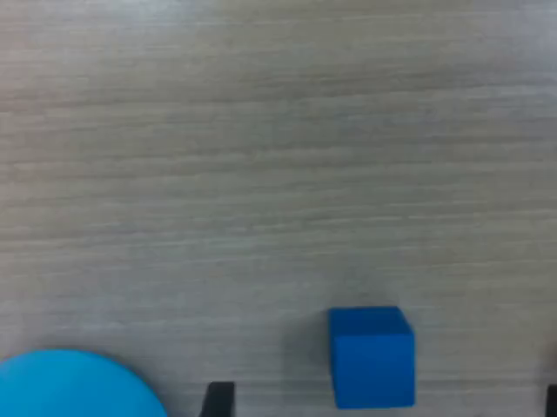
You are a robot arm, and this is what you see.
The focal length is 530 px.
The distance from the camera to the spot at pixel (262, 61) comes out to 17.5 cm.
The camera sees the spot at pixel (386, 227) at a depth of 18.7 cm.
The estimated depth of the spot at pixel (74, 18) from the camera is 17.4 cm.
Measured point to point, the spot at pixel (308, 179) and the spot at pixel (250, 65) are 4.3 cm apart.
A string stretched from the spot at pixel (124, 54) to the spot at pixel (307, 319) would measure 11.2 cm.
